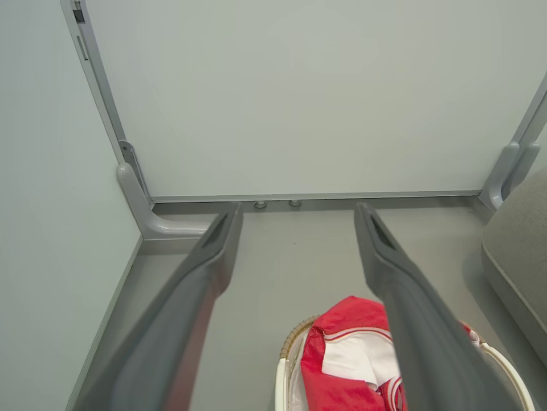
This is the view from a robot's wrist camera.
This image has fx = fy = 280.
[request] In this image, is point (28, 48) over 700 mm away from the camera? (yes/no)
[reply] no
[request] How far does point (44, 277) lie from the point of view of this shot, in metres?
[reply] Its depth is about 0.345 m.
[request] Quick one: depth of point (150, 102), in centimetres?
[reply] 56.9 cm, roughly.
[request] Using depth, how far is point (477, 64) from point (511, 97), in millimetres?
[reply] Roughly 143 mm in a straight line.
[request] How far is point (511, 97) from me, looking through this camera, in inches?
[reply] It's about 23.3 in away.
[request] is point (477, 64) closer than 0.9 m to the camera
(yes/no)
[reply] yes
